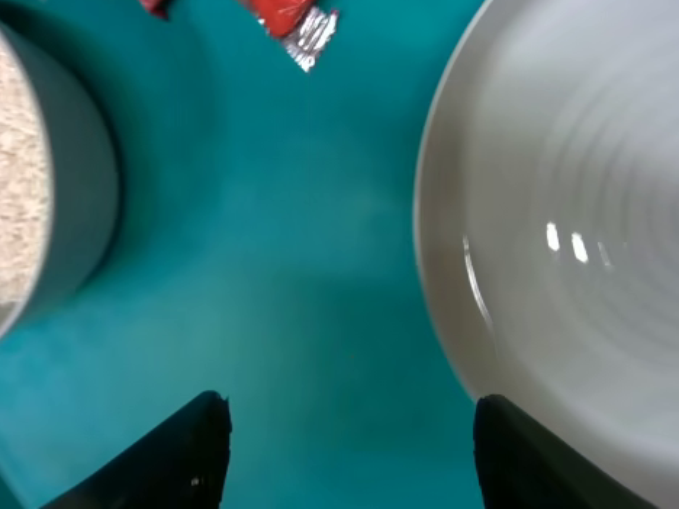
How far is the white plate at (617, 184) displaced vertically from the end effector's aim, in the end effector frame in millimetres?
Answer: 28 mm up
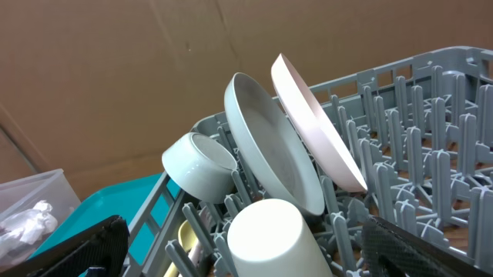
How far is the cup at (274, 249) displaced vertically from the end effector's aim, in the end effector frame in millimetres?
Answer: 57 mm down
